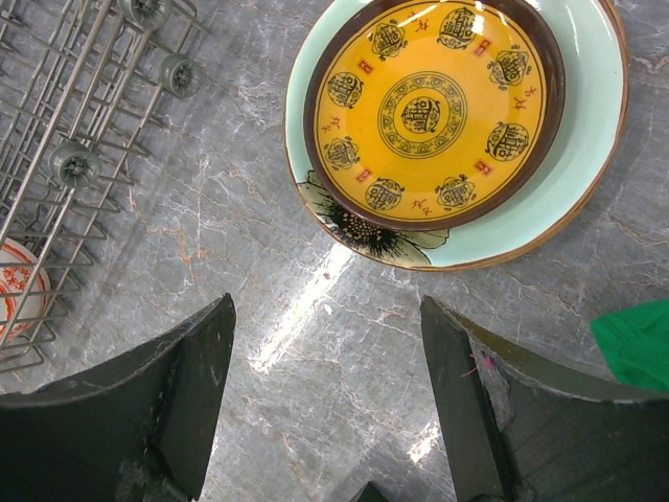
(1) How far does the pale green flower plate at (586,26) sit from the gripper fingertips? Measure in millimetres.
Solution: 207 mm in a straight line.
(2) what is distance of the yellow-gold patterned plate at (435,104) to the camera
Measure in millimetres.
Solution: That's 250 mm.
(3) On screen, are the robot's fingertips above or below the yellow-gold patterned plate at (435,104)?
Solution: The robot's fingertips appear below the yellow-gold patterned plate at (435,104) in the image.
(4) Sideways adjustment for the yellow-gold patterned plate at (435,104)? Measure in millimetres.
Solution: Close to 66 mm to the right.
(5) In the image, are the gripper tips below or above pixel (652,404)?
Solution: In the image, the gripper tips are above pixel (652,404).
